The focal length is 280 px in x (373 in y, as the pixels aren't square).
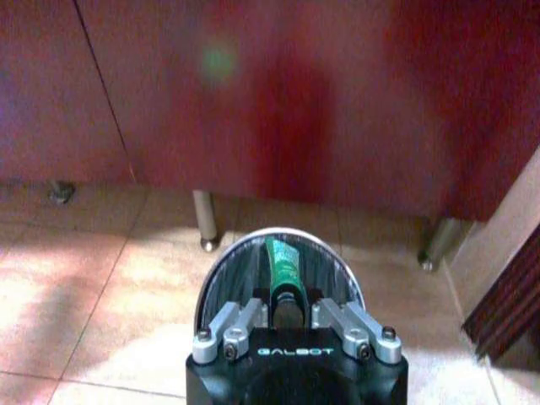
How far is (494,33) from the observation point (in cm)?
35.8

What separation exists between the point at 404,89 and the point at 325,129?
4.91 inches

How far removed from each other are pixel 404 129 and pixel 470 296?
0.37m

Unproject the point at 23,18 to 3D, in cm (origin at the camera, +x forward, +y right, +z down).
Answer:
(37.0, -33.4, -19.1)

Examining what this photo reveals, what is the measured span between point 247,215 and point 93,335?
0.43 metres

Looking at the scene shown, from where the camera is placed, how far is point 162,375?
557 millimetres

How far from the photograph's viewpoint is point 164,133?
46.8 cm

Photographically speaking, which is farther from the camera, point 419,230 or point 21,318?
point 419,230

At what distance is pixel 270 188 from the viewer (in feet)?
1.72

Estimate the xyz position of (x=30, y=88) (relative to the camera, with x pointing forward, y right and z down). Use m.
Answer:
(0.426, -0.374, -0.139)

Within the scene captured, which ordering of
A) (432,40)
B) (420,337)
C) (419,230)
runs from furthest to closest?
(419,230) > (420,337) > (432,40)

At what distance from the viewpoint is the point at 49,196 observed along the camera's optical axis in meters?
0.83

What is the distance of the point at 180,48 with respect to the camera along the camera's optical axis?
0.39m

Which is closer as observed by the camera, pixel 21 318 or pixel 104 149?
pixel 104 149

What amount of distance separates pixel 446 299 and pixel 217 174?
0.59 m

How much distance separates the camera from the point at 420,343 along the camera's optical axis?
23.72 inches

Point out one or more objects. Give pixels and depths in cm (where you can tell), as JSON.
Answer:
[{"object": "trash bin", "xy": [229, 271], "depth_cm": 38.0}, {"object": "small dark-green tube", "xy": [284, 264]}]

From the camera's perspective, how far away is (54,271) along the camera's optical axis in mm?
689
